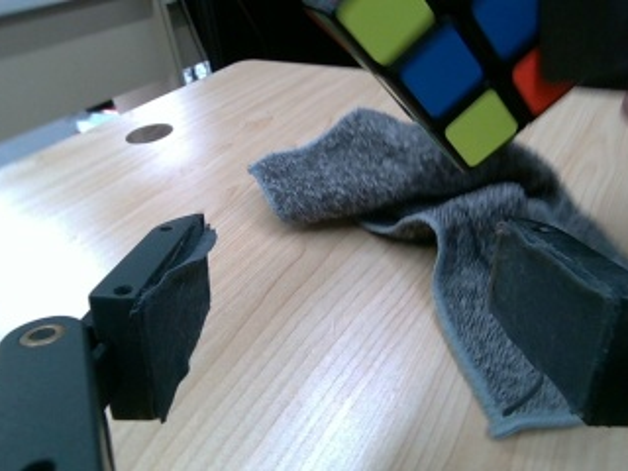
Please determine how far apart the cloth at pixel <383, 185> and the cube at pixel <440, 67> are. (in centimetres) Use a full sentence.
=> The vector from the cloth at pixel <383, 185> to the cube at pixel <440, 67> has a length of 16.6 cm.
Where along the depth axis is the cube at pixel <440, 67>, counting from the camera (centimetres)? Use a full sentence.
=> Relative to the camera, the cube at pixel <440, 67> sits at a depth of 9.3 cm.
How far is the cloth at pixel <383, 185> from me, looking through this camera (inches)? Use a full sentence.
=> The z-distance from the camera to the cloth at pixel <383, 185> is 10.2 in.
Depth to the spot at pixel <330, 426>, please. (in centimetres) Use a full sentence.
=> The range from the camera to the spot at pixel <330, 426> is 17.4 cm.
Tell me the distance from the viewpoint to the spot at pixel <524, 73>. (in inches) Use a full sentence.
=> From where the picture was taken, the spot at pixel <524, 73> is about 3.8 in away.
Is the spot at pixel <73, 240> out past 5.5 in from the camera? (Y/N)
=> Y
